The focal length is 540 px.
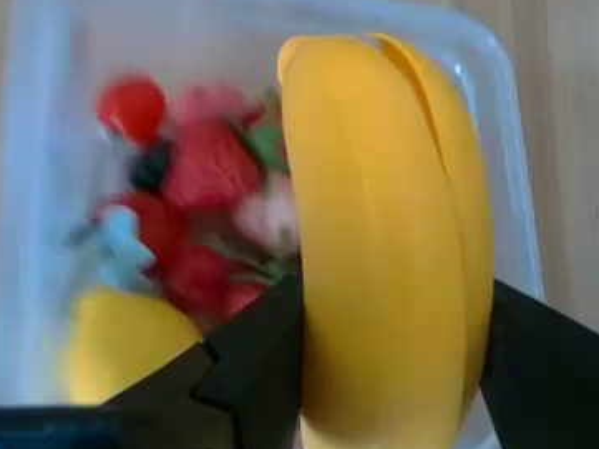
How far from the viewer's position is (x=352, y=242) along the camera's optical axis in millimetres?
81

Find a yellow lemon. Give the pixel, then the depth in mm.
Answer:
(128,338), 171 mm

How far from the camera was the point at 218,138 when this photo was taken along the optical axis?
0.204 metres

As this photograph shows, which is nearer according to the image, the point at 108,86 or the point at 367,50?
the point at 367,50

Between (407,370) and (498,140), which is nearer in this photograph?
(407,370)

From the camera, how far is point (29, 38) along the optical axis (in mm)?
222

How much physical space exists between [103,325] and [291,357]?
0.353 feet

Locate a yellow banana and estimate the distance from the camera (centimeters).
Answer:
(385, 251), 7.8 centimeters

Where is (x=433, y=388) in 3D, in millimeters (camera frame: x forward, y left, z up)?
(80, -20, -25)

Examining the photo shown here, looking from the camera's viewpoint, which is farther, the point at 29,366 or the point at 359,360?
the point at 29,366

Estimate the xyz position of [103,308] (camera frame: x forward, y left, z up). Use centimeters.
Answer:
(17.6, 6.2, -2.7)

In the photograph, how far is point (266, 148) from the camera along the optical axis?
8.34 inches

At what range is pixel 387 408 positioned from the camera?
0.273ft

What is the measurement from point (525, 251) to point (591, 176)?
0.075 m

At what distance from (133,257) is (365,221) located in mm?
128

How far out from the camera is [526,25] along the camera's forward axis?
1.028ft

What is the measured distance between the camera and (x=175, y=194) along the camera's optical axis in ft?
0.653

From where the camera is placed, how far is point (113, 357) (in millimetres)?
169

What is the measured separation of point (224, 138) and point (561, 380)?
0.160 metres
